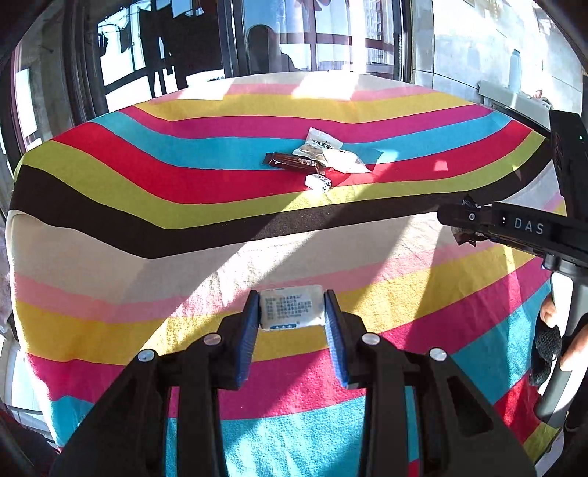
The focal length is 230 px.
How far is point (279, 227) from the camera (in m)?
0.25
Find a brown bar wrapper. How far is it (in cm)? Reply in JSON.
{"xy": [290, 161], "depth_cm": 33.8}
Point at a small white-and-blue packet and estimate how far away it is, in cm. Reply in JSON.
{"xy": [318, 182], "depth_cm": 29.8}
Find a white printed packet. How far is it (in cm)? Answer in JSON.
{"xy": [320, 142], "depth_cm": 36.0}
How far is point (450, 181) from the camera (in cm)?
32.5
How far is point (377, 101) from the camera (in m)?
0.36
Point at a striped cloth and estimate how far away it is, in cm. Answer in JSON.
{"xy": [147, 257], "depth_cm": 22.0}
